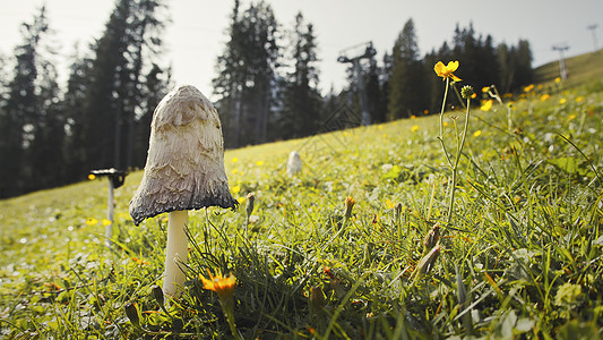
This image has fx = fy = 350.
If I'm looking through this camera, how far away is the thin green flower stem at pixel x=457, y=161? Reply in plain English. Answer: Maybe 368 millimetres.
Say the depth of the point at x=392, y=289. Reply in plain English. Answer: Approximately 361 millimetres.
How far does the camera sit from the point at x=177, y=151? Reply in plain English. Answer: It's roughly 414 millimetres from the lens.
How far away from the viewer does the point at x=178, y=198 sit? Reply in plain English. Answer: It's about 408 millimetres away.
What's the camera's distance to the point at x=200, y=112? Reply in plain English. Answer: The depth is 424 millimetres.
